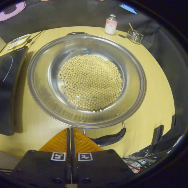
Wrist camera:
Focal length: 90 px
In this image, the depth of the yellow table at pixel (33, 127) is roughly 151 mm.
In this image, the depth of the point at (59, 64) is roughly 212 mm.
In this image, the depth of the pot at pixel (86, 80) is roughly 217 mm.
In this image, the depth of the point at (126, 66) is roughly 225 mm.
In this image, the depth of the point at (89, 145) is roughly 86 mm.
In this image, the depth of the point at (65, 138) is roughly 95 mm.
